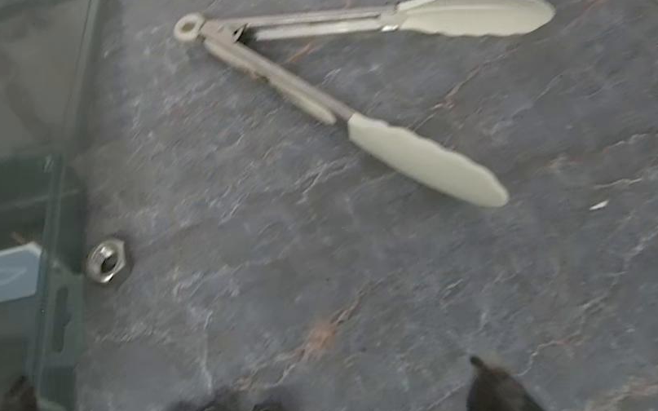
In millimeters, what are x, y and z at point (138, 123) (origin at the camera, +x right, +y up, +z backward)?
(-133, 54, -370)

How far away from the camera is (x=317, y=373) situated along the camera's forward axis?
29.6 cm

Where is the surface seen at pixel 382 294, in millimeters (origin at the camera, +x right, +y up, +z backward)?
(26, -40, -309)

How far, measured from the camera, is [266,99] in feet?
1.206

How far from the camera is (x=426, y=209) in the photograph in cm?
32.6

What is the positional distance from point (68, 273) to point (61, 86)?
6.41 inches

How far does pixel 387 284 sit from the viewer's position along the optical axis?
31.1 centimetres

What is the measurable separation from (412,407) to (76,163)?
0.248 meters

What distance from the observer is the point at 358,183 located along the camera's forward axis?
0.336 m

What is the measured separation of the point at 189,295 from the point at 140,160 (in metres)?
0.096

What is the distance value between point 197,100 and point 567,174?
229 mm

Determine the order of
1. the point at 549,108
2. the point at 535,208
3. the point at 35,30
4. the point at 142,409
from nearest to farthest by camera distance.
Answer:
1. the point at 142,409
2. the point at 535,208
3. the point at 549,108
4. the point at 35,30

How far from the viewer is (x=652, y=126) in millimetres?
332

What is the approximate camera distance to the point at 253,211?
33.5 cm

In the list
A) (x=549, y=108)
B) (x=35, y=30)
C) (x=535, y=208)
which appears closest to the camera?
(x=535, y=208)

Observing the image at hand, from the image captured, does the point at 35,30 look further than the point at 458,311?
Yes

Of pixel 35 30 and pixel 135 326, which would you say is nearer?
pixel 135 326

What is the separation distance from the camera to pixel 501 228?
31.7 cm

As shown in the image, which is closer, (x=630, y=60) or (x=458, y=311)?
(x=458, y=311)

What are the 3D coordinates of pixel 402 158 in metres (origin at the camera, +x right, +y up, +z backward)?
(0.039, 0.026, -0.314)

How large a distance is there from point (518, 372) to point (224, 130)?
205 millimetres

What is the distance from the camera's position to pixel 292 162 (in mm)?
346
